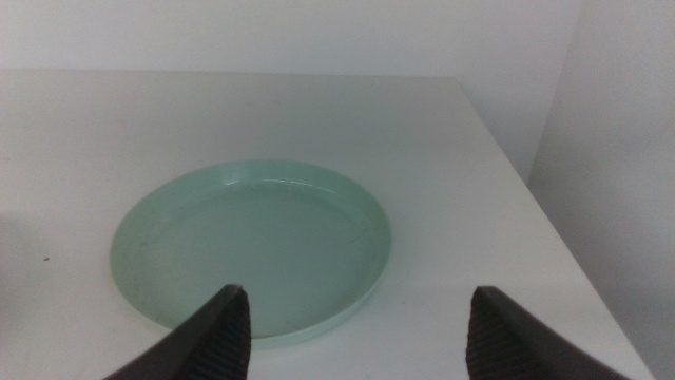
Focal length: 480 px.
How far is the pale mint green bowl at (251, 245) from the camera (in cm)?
32.3
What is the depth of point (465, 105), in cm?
55.8
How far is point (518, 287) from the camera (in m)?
0.313
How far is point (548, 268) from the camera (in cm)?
32.9
